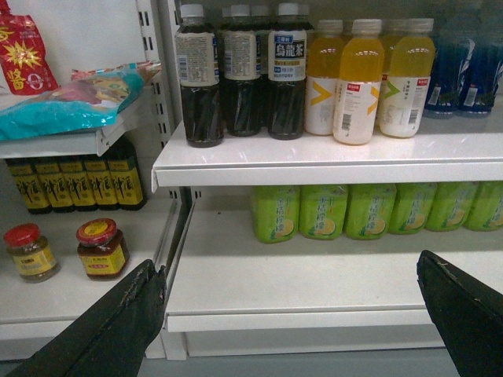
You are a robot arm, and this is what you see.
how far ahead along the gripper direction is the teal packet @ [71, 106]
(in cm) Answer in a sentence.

The along-axis distance from the fingertips to the teal packet @ [71, 106] works out to 35.5 centimeters.

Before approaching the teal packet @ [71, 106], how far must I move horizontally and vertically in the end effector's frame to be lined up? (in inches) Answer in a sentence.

In the gripper's frame, pointing the fingers straight at the teal packet @ [71, 106] calls for a shift of 10.1 inches to the left and 1.8 inches down.

